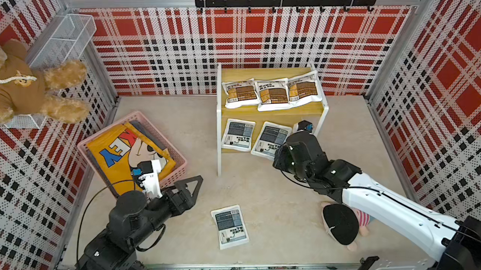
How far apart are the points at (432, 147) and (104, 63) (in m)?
1.270
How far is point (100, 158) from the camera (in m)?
0.941
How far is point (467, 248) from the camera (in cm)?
46.1
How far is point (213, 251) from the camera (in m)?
0.826
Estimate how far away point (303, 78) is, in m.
0.781
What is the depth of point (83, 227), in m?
0.872
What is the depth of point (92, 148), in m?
0.966
